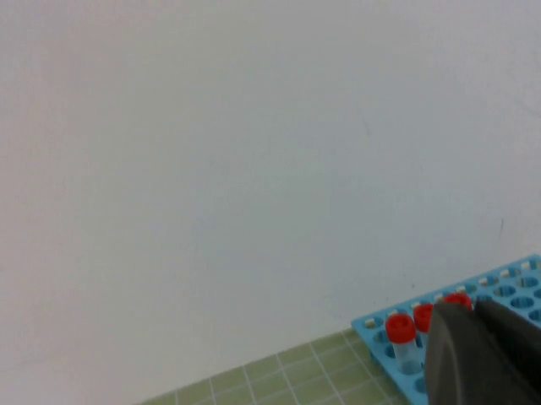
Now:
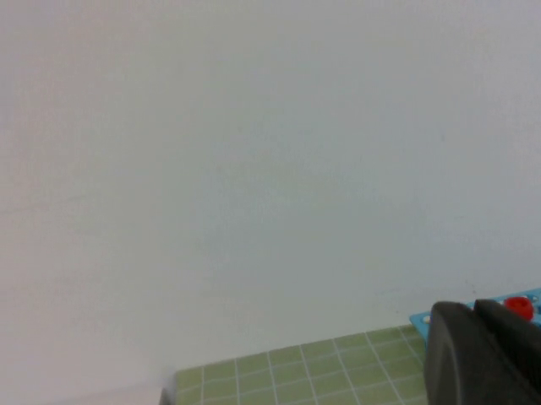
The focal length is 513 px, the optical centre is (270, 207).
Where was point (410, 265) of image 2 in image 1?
[346, 269]
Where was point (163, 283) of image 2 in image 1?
[86, 321]
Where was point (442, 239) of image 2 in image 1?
[374, 239]
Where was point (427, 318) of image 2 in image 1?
[369, 321]
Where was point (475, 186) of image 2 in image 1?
[400, 183]
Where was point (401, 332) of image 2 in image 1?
[345, 336]
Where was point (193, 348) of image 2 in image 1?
[128, 386]
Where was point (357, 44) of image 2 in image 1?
[267, 48]
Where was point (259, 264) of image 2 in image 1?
[190, 288]
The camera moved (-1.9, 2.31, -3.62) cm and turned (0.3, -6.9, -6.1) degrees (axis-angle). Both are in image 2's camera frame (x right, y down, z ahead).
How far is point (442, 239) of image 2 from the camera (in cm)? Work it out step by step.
Match in image 1: (374, 239)
Lens distortion: small
Corrected for the turn = (374, 239) rotated by (-0.3, 6.9, 6.1) degrees = (436, 257)
Shift in y = 257 - 239 = 18 px
Pixels from centre = 257 - 207 = 50 px
Depth = (focal length * move down - pixels from centre * move ahead) / shift = (513 * 2.31 - 50 * (-3.62)) / 18 = (1185.03 - (-181)) / 18 = 1366.03 / 18 = 75.9 cm
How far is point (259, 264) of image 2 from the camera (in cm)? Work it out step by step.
Match in image 1: (190, 288)
Lens distortion: small
Corrected for the turn = (190, 288) rotated by (-0.3, 6.9, 6.1) degrees = (244, 284)
Shift in y = 284 - 264 = 20 px
Pixels from centre = 284 - 207 = 77 px
Depth = (focal length * move down - pixels from centre * move ahead) / shift = (513 * 2.31 - 77 * (-3.62)) / 20 = (1185.03 - (-278.74)) / 20 = 1463.77 / 20 = 73.2 cm
